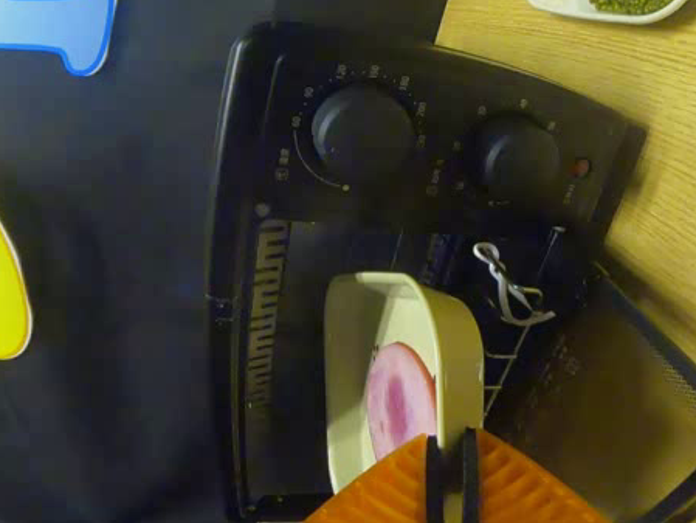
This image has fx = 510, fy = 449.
Operator: What's the camera depth reading for the black electric oven at (406, 174) (millimeters)? Answer in JSON.
Robot: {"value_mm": 182}
Operator: Camera-to-spot at (453, 277) range (millimeters)? Answer in JSON.
Robot: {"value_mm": 230}
Operator: Answer this for the image: the spot at (399, 56) closer to the camera than the spot at (450, 176)? Answer in JSON.
Robot: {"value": true}
Operator: Which is nearer to the camera, would you say: the spot at (442, 166) or the spot at (250, 120)? Answer in JSON.
Robot: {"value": "spot at (250, 120)"}
Operator: How far away does the spot at (512, 38) sit from the point where this was shot (millimeters)? Answer in JSON.
Robot: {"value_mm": 319}
